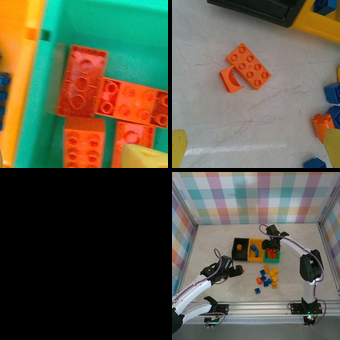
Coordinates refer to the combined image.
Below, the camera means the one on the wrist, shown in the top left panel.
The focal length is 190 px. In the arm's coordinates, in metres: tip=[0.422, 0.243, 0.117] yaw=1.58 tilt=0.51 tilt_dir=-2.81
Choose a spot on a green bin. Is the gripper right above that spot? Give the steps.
Green bin: pixel (51, 11)
Spot straight below the gripper: (72, 131)
Error right in the image ≈ -0.007 m
Error up in the image ≈ 0.079 m
Image right, in the arm's axes = (cos(yaw), sin(yaw)) = (cos(1.58), sin(1.58)) = (-0.009, 1.000)
Image up, in the arm's axes = (-sin(yaw), cos(yaw)) = (-1.000, -0.009)
Move = error right * image right + error up * image up = -0.007 * (-0.009, 1.000) + 0.079 * (-1.000, -0.009) = (-0.079, -0.008) m
New position = tip + move = (0.422, 0.243) + (-0.079, -0.008) = (0.343, 0.235) m
Length of the move = sqrt((-0.079)^2 + (-0.008)^2) = 0.079 m
Lined up (within 0.02 m)? 0.079 >= 0.02, so no
